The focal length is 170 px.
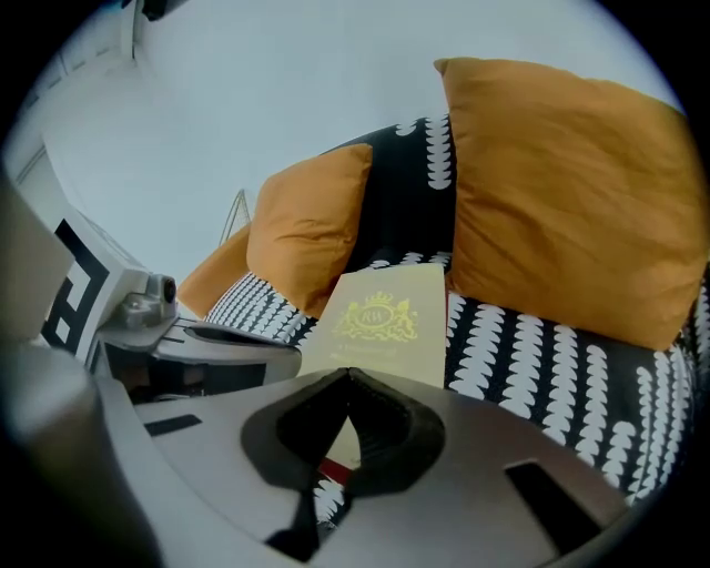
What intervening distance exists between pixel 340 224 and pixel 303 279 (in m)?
0.127

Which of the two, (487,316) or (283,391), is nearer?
(283,391)

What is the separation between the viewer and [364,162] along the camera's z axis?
10.88 inches

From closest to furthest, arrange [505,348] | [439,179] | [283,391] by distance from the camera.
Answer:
[283,391] → [505,348] → [439,179]

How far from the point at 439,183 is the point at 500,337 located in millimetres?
265

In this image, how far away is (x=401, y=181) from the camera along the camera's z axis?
0.290 metres

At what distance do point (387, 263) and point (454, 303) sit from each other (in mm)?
173

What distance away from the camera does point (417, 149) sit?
244 millimetres

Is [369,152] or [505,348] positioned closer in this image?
[505,348]

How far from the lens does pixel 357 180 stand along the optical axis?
286 millimetres

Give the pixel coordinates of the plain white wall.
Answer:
(279, 99)

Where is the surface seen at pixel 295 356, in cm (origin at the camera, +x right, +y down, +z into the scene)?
(-4.9, 6.1, 12.7)

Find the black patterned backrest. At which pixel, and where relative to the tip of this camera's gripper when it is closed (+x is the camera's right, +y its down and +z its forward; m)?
(406,188), offset (0.105, -0.235, 0.186)

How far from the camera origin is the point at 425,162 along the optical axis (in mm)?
250

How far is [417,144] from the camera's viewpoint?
0.240 m

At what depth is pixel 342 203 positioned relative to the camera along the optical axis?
0.297m

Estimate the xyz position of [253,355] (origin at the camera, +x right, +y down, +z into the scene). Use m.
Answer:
(-0.068, 0.049, 0.097)

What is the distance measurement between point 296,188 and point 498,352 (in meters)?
0.425

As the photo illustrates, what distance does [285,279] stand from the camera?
324mm
